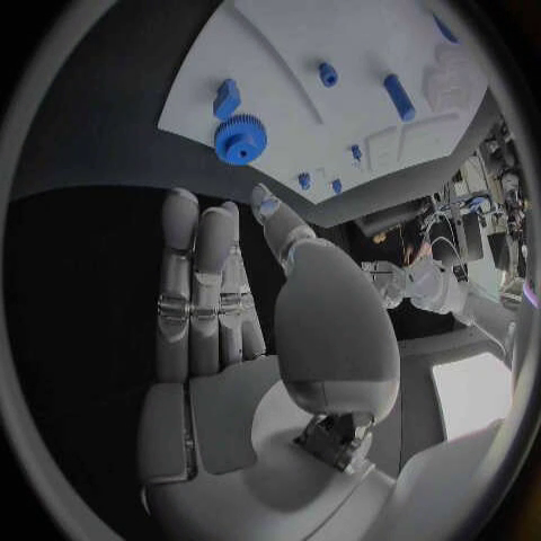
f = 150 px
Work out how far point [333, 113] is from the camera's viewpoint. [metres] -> It's 0.12 m away.
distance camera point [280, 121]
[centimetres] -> 13 cm from the camera.
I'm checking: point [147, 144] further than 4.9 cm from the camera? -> yes
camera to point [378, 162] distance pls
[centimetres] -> I'd estimate 21 cm.
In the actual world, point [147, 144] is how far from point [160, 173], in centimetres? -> roughly 5 cm
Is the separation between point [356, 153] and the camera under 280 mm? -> yes
